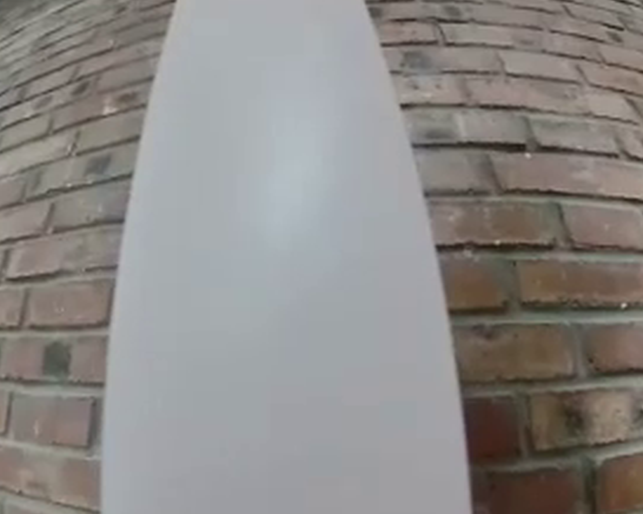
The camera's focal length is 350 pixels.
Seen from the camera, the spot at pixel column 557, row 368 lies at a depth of 257mm.
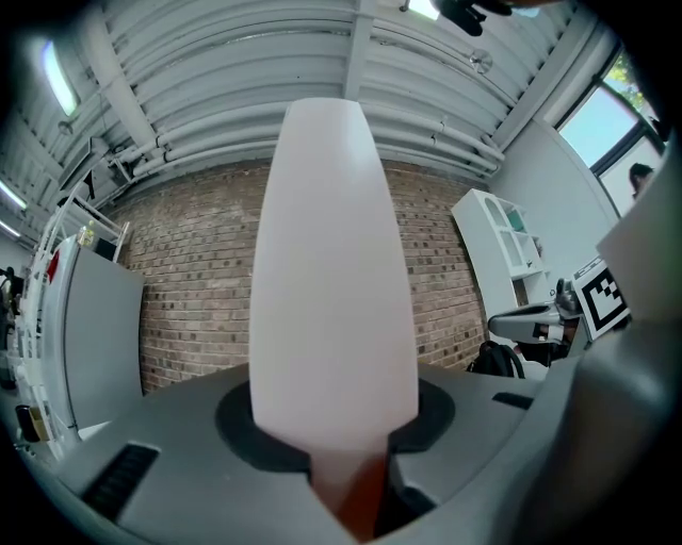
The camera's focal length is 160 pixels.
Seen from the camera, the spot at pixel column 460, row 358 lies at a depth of 821mm.
